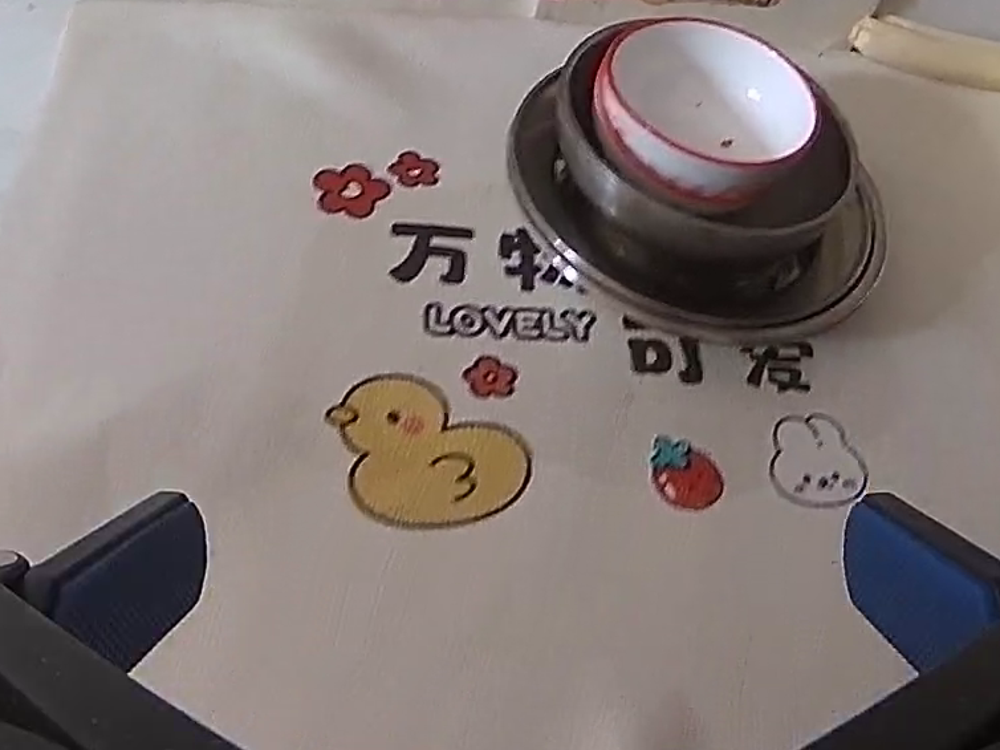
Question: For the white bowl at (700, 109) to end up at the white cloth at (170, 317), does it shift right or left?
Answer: left

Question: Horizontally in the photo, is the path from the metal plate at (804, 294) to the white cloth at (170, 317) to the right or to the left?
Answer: left

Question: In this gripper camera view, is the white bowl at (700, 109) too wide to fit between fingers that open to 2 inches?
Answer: yes

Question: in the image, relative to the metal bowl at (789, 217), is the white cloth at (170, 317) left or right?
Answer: left

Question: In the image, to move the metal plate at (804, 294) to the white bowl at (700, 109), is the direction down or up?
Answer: up

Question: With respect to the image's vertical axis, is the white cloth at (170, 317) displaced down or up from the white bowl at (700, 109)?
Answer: down

